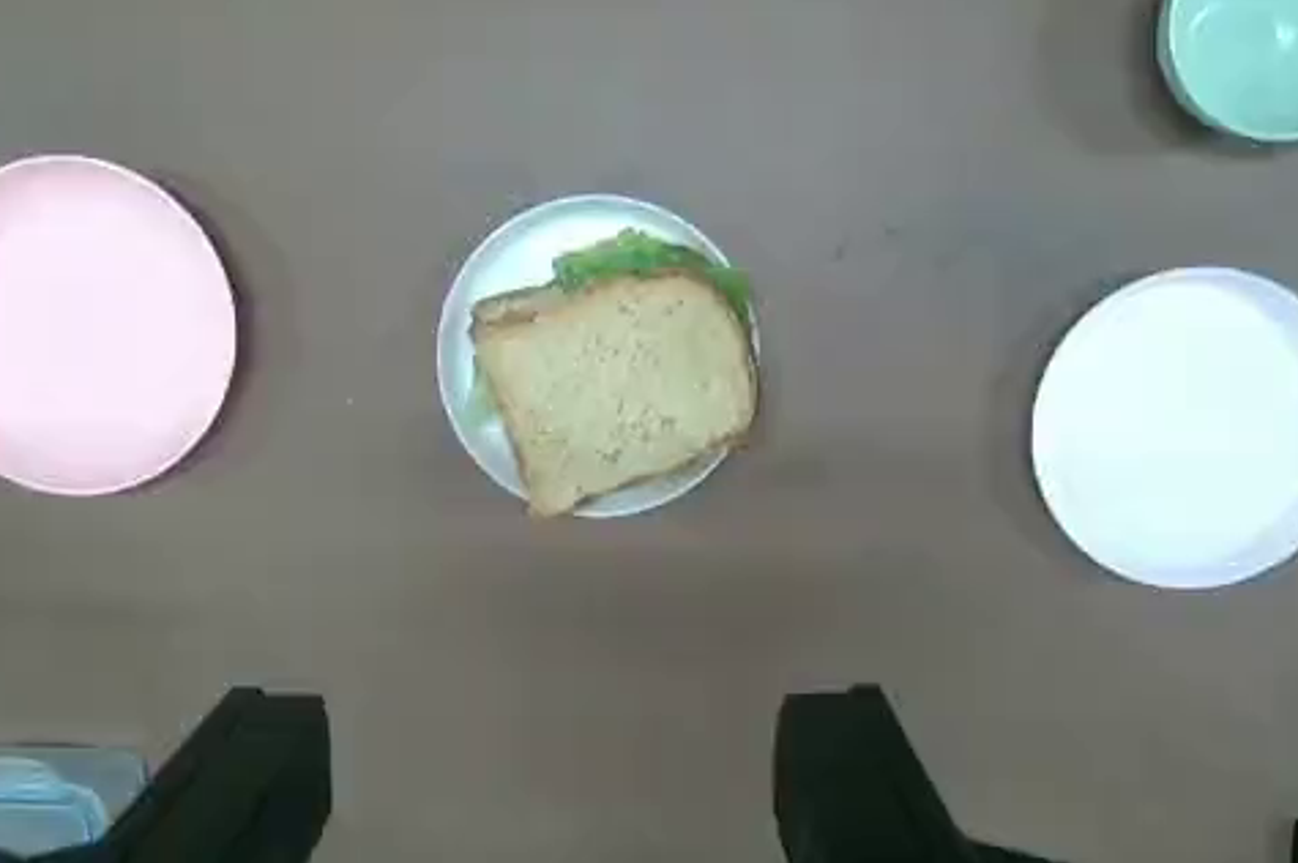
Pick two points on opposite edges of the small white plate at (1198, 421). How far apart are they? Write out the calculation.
Actual size: about 18.3 cm
Opposite edges: (1196, 269), (1196, 588)
Apparent size = 588 - 269 = 319 px
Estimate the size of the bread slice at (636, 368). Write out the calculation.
Actual size: about 13.8 cm
Opposite edges: (504, 415), (746, 330)
Apparent size = sqrt((746 - 504)^2 + (415 - 330)^2) = 256 px
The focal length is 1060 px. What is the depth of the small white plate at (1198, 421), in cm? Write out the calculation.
Depth = focal length * actual size / apparent size = 1060 * 18.3 / 319 = 60.8 cm
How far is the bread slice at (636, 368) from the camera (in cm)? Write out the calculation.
Depth = focal length * actual size / apparent size = 1060 * 13.8 / 256 = 57.1 cm
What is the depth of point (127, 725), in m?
0.667
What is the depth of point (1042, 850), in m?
0.645
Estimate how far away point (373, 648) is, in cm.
65.2
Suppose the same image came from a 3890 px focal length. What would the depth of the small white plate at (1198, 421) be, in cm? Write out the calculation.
Depth = focal length * actual size / apparent size = 3890 * 18.3 / 319 = 223.2 cm
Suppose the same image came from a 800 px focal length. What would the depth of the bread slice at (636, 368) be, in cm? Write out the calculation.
Depth = focal length * actual size / apparent size = 800 * 13.8 / 256 = 43.1 cm
